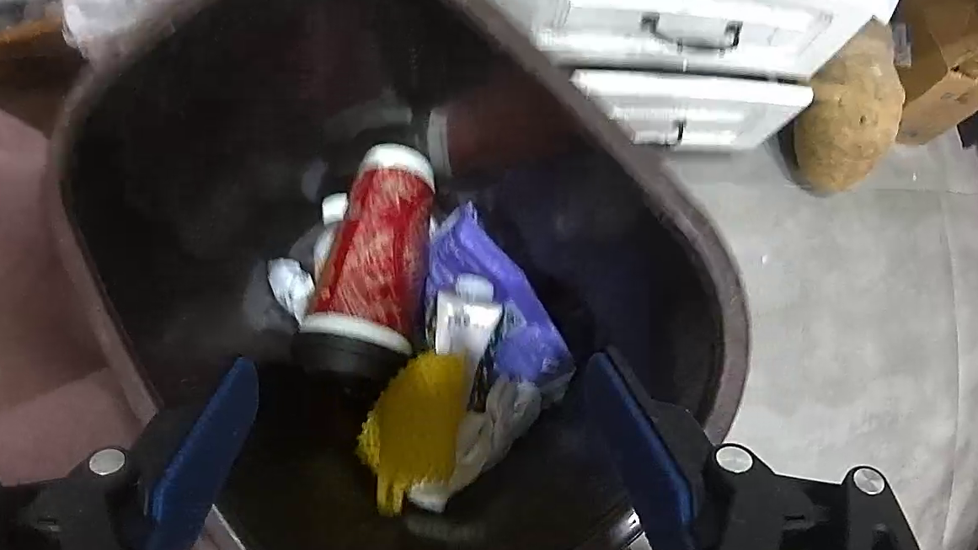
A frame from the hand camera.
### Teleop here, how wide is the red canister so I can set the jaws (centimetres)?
6.9

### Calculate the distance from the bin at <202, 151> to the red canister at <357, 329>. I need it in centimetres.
15.0

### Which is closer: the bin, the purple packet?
bin

